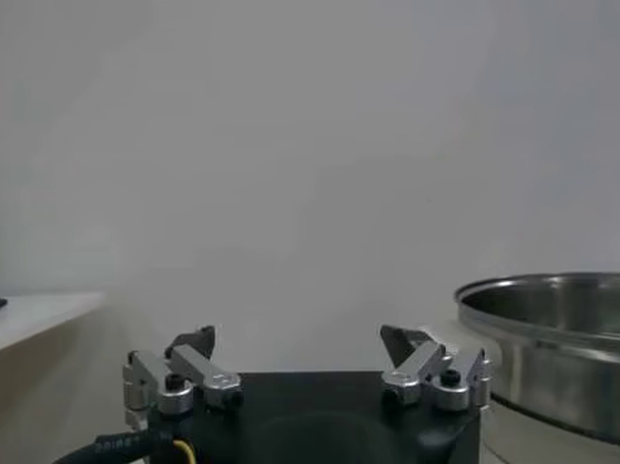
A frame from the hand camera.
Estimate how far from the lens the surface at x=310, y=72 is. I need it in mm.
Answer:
~639mm.
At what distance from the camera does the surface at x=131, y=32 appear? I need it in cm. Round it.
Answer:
~63cm.
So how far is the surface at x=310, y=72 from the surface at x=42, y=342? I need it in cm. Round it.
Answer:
~61cm.
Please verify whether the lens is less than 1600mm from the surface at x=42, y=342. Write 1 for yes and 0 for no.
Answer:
1
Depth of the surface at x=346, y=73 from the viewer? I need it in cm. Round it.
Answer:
~64cm.
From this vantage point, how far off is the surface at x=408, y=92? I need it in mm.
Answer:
~646mm.
